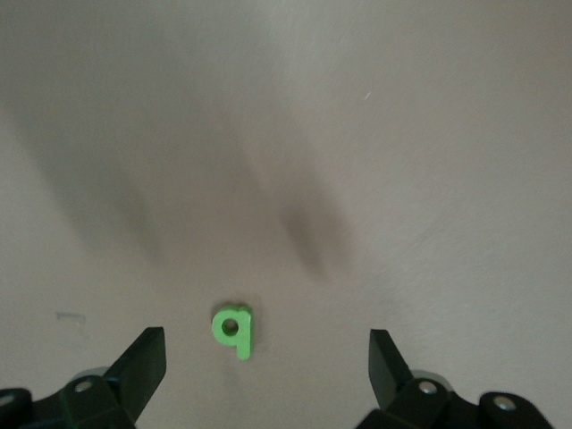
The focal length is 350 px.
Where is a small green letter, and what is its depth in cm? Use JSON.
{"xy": [233, 319], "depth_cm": 21.8}
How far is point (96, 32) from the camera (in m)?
0.197
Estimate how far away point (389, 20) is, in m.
0.187
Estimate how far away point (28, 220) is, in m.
0.217
